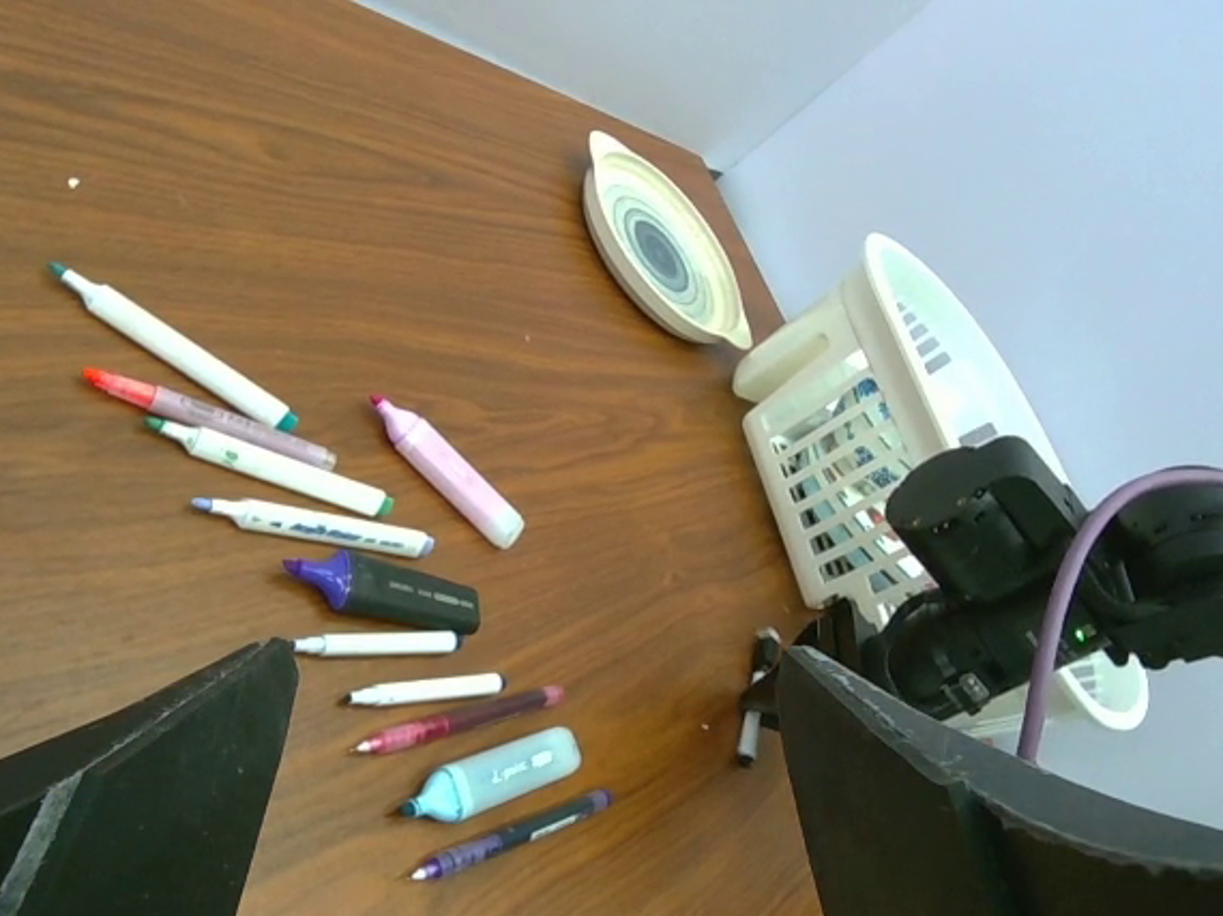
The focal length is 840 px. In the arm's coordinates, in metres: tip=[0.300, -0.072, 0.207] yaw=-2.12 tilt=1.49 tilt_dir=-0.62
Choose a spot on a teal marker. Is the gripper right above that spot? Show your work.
Teal marker: pixel (104, 301)
Spot straight below the gripper: (150, 864)
Gap right in the picture ≈ -0.080 m
Gap up in the picture ≈ 0.202 m
Picture right, in the arm's axes = (cos(yaw), sin(yaw)) = (cos(-2.12), sin(-2.12)) = (-0.522, -0.853)
Picture up, in the arm's axes = (-sin(yaw), cos(yaw)) = (0.853, -0.522)
Move = gap right * picture right + gap up * picture up = -0.080 * (-0.522, -0.853) + 0.202 * (0.853, -0.522) = (0.214, -0.037) m
Target = tip + move = (0.300, -0.072) + (0.214, -0.037) = (0.514, -0.109) m
Length of the move = sqrt(0.214^2 + (-0.037)^2) = 0.217 m
Lined up (within 0.02 m)? 0.217 >= 0.02, so no
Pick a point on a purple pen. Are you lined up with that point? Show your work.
Purple pen: pixel (552, 820)
Spot straight below the gripper: (150, 864)
Gap right in the picture ≈ 0.167 m
Gap up in the picture ≈ 0.045 m
Picture right, in the arm's axes = (cos(yaw), sin(yaw)) = (cos(-2.12), sin(-2.12)) = (-0.522, -0.853)
Picture up, in the arm's axes = (-sin(yaw), cos(yaw)) = (0.853, -0.522)
Move = gap right * picture right + gap up * picture up = 0.167 * (-0.522, -0.853) + 0.045 * (0.853, -0.522) = (-0.049, -0.166) m
Target = tip + move = (0.300, -0.072) + (-0.049, -0.166) = (0.251, -0.238) m
Length of the move = sqrt((-0.049)^2 + (-0.166)^2) = 0.173 m
Lined up (within 0.02 m)? 0.173 >= 0.02, so no
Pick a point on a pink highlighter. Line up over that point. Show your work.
Pink highlighter: pixel (415, 434)
Spot straight below the gripper: (150, 864)
Gap right in the picture ≈ 0.065 m
Gap up in the picture ≈ 0.212 m
Picture right, in the arm's axes = (cos(yaw), sin(yaw)) = (cos(-2.12), sin(-2.12)) = (-0.522, -0.853)
Picture up, in the arm's axes = (-sin(yaw), cos(yaw)) = (0.853, -0.522)
Move = gap right * picture right + gap up * picture up = 0.065 * (-0.522, -0.853) + 0.212 * (0.853, -0.522) = (0.147, -0.166) m
Target = tip + move = (0.300, -0.072) + (0.147, -0.166) = (0.447, -0.238) m
Length of the move = sqrt(0.147^2 + (-0.166)^2) = 0.222 m
Lined up before moving (within 0.02 m)? 0.222 >= 0.02, so no
